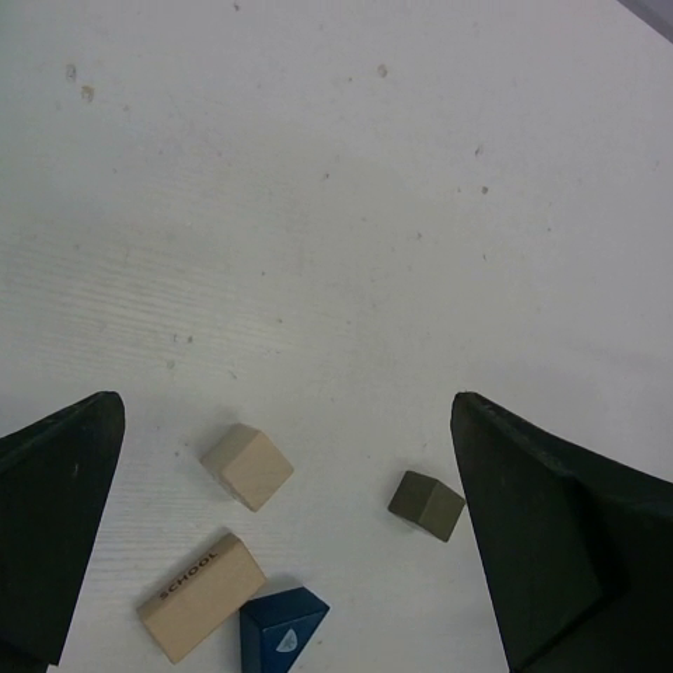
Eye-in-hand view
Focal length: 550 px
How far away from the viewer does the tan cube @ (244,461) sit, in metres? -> Depth: 0.266 m.
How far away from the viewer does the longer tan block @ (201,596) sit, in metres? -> Depth: 0.270 m.
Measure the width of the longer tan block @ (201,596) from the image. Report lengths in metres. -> I'd estimate 0.032 m.
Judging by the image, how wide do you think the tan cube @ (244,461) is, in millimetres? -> About 39 mm.
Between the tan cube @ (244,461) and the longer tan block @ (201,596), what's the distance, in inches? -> Straight line: 2.8 in.
